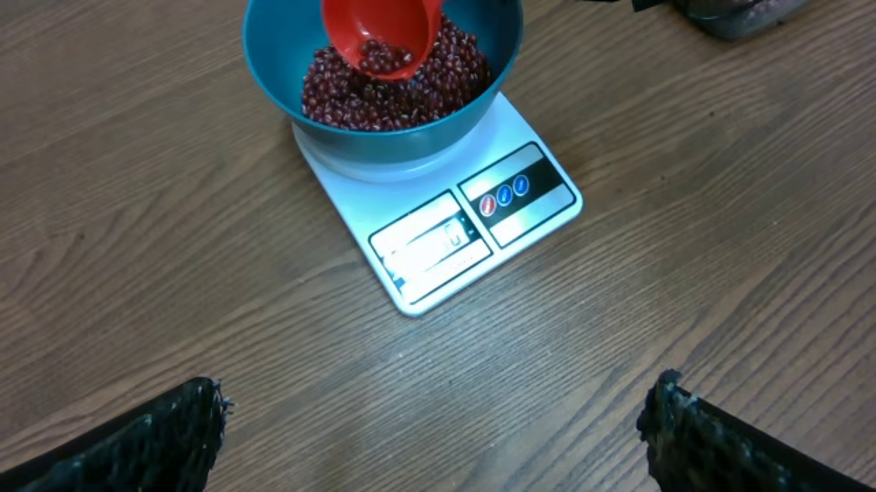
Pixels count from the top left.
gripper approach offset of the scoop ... 218 millimetres
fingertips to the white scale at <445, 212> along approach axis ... 217 millimetres
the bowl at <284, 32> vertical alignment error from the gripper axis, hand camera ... Up: 72 millimetres
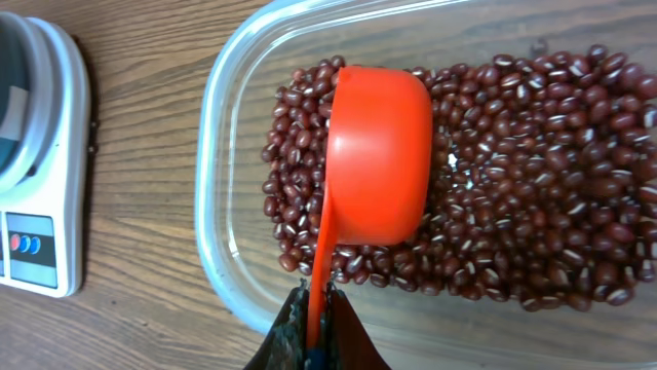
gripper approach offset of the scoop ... 20 millimetres
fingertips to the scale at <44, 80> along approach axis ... 171 millimetres
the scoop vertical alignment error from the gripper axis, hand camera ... Up: 45 millimetres
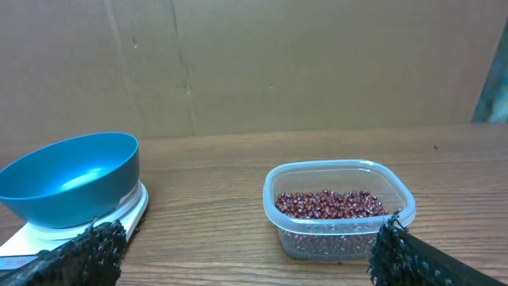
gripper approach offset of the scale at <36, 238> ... 169 millimetres
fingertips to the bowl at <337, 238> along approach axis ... 124 millimetres
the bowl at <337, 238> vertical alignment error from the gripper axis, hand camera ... Down: 125 millimetres
